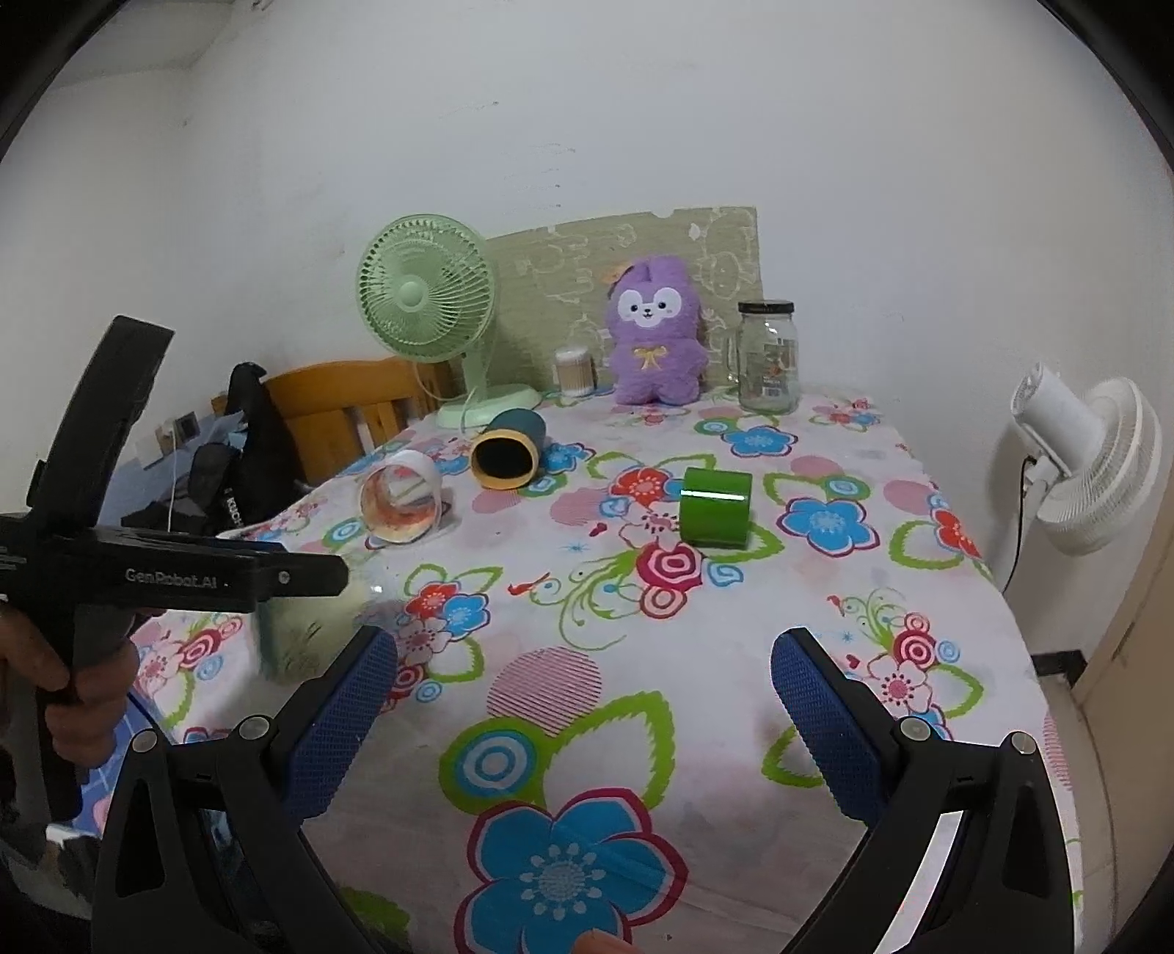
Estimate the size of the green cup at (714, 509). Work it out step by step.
Actual size ≈ 5.3 cm
Edges: (713, 548), (717, 470)
Size in the image = √((717 - 713)² + (548 - 470)²) = 78 px
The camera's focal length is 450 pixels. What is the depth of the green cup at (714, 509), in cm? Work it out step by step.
Distance = focal length × actual size / size in the image = 450 × 5.3 / 78 = 30.6 cm
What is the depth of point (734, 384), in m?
0.66
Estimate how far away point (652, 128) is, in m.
0.50
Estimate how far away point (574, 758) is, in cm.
17.9
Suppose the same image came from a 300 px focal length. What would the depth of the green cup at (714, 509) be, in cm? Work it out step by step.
Distance = focal length × actual size / size in the image = 300 × 5.3 / 78 = 20.4 cm
